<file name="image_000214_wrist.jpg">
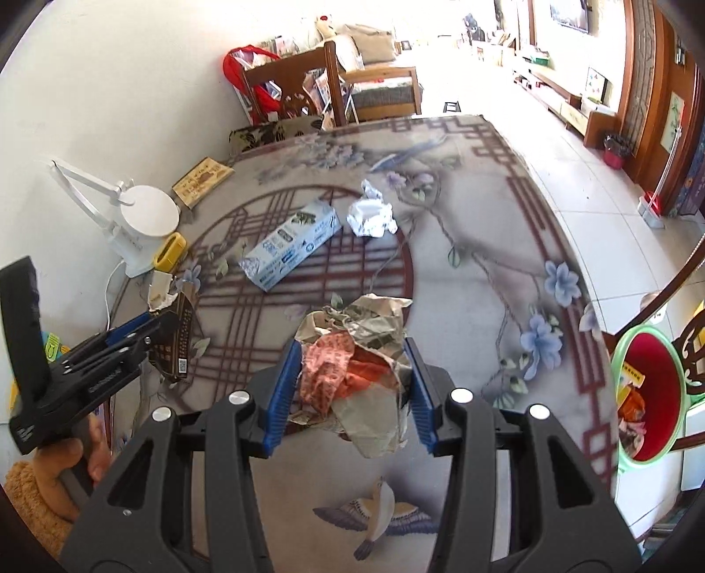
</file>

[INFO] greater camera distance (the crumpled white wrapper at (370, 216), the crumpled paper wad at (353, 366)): crumpled white wrapper
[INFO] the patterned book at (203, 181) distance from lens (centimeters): 63.5
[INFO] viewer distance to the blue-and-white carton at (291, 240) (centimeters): 35.8
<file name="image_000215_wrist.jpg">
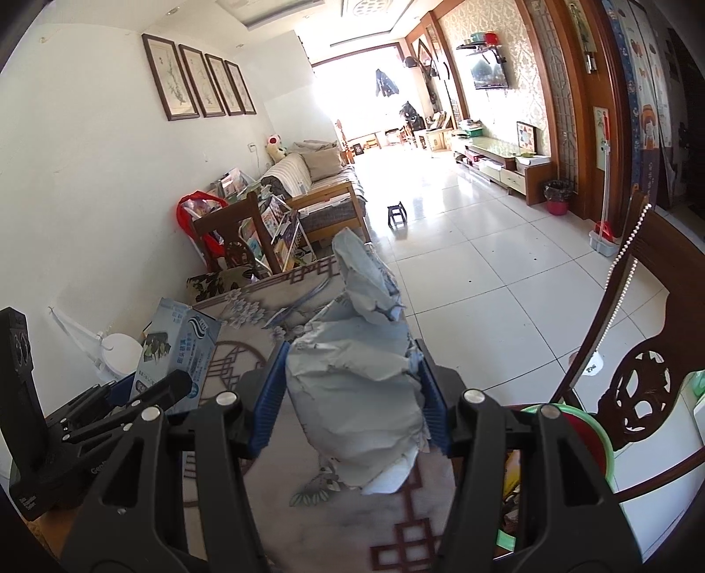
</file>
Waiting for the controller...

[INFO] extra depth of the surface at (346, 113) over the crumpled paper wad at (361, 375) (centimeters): 440.7
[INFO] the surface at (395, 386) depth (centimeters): 8.8
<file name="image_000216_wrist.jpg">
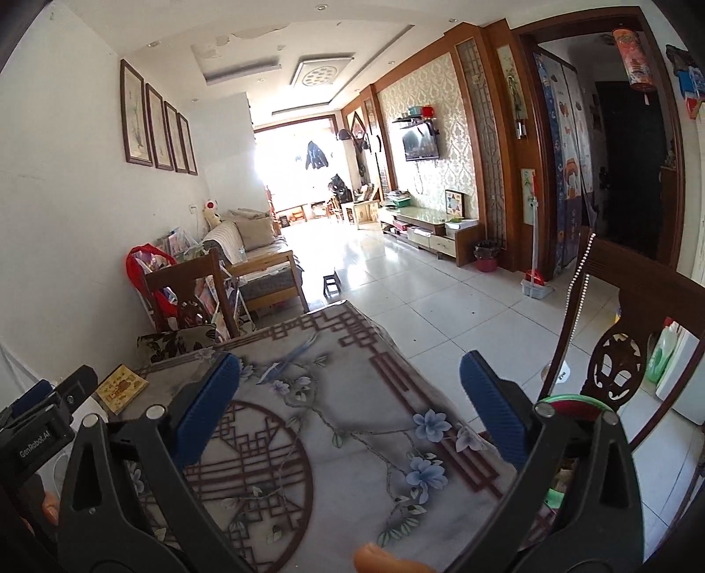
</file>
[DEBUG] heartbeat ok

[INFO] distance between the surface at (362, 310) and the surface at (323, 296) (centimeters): 53.5
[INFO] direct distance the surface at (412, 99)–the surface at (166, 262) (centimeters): 325.7
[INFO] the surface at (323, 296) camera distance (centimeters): 262.9
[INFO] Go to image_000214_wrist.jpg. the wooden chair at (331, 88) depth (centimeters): 80.4
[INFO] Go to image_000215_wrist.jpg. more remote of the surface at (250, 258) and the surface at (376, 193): surface at (376, 193)
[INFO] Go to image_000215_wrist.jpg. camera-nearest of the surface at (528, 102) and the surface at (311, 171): surface at (528, 102)
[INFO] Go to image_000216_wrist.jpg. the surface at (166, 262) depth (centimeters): 124.8
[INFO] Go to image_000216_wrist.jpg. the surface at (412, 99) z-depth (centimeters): 286.4
